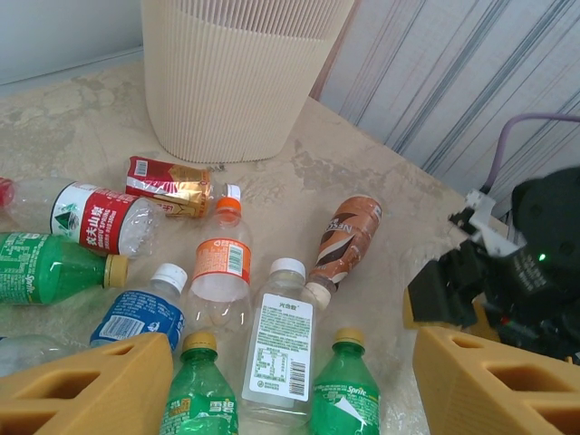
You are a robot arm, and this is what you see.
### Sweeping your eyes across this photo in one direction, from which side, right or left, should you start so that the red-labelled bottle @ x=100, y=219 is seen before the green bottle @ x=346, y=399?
Left

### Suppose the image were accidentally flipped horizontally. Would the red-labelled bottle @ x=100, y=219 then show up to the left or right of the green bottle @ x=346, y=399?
Right

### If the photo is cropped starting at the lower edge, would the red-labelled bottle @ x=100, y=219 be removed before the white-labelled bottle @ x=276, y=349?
No

